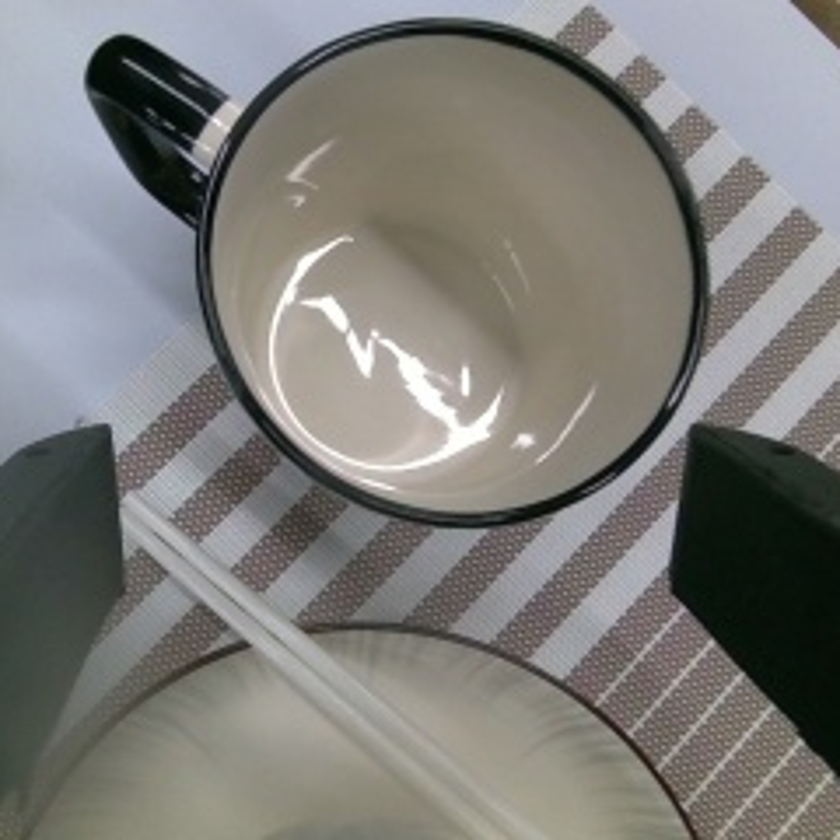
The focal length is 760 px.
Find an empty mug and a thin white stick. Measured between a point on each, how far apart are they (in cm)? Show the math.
Empty mug: at (449, 264), depth ≈ 22.8 cm
Thin white stick: at (292, 677), depth ≈ 18.1 cm
Gap in the image plane ≈ 11.7 cm
Depth gap = 22.8 - 18.1 = 4.7 cm
Distance = √(gap in the image plane² + depth gap²) = √(11.7² + 4.7²) = 12.6 cm
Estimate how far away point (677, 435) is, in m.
0.23
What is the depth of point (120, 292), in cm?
22.3
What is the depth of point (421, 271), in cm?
22.8
